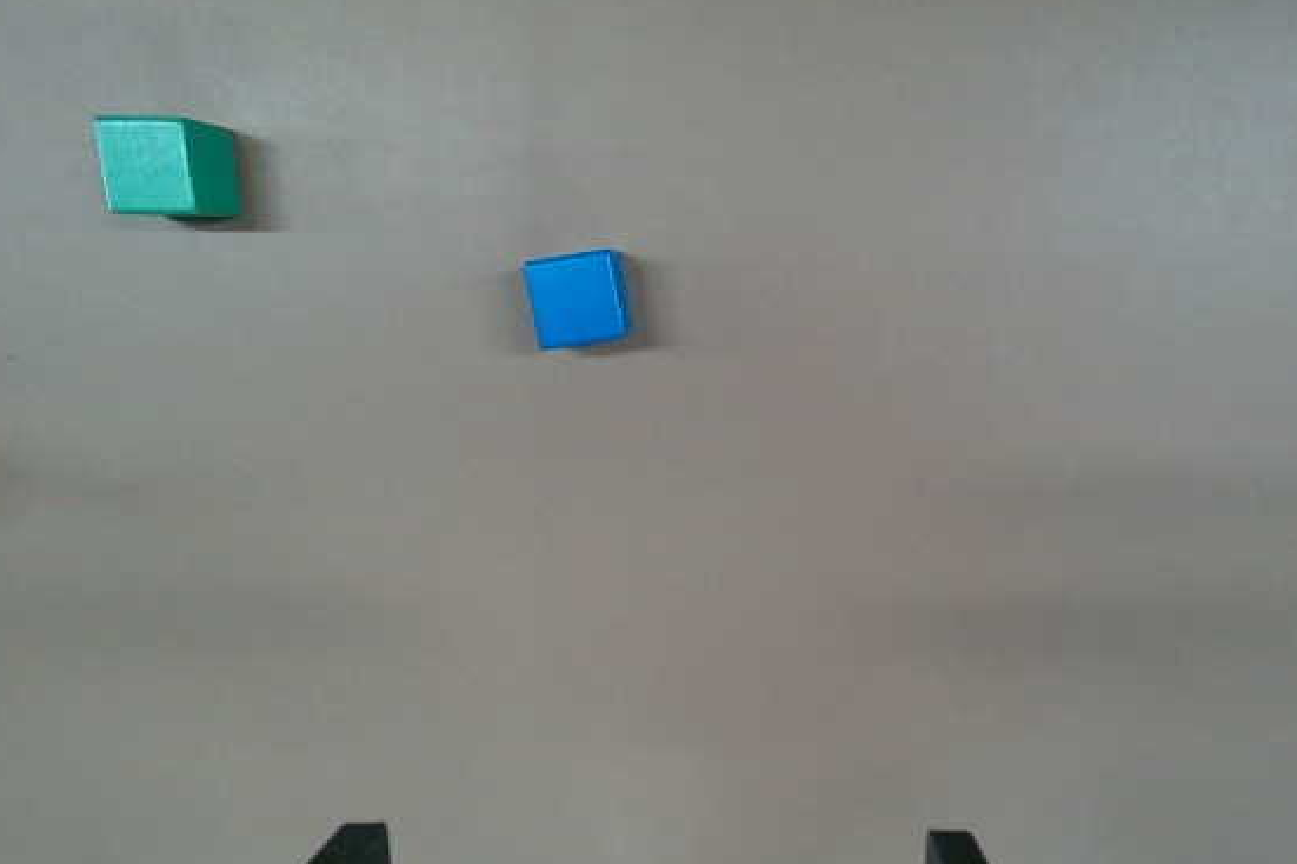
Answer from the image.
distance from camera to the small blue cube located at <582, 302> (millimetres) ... 513
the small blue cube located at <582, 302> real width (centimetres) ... 5.6
